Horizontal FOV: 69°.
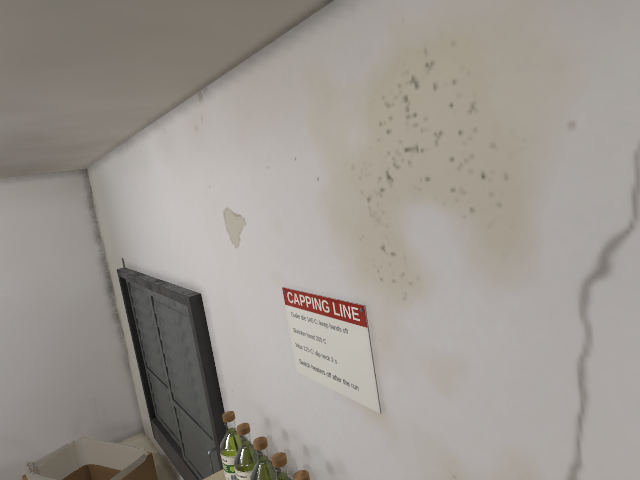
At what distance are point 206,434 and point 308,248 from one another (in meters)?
1.152

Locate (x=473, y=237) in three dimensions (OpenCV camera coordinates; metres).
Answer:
(0.202, -0.003, 0.618)

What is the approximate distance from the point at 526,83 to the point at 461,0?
0.444 feet

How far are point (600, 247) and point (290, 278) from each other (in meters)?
0.674

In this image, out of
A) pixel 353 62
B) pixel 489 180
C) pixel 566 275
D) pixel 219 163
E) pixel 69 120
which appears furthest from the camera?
pixel 69 120

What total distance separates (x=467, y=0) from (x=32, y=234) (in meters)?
2.965

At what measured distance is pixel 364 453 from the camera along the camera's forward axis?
0.951 m

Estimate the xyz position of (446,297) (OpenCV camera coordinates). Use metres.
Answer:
(0.183, 0.083, 0.679)

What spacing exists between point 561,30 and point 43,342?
3.184 metres

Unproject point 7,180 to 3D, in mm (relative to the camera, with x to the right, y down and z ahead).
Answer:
(-1825, -347, 2739)

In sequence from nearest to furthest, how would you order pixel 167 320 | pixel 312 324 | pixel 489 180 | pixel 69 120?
1. pixel 489 180
2. pixel 312 324
3. pixel 69 120
4. pixel 167 320

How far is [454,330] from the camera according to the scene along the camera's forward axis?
0.680 metres

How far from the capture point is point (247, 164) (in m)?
1.111

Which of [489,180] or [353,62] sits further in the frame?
[353,62]

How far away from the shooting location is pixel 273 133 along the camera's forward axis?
98.3cm

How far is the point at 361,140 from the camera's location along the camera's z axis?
0.760 metres

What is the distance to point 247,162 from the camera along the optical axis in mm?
1109

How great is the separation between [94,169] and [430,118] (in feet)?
8.404

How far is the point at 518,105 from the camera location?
530 millimetres

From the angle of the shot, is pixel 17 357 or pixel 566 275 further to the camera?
pixel 17 357

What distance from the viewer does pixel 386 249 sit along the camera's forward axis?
0.766 meters

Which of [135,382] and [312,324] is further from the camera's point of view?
[135,382]

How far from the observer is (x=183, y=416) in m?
2.049
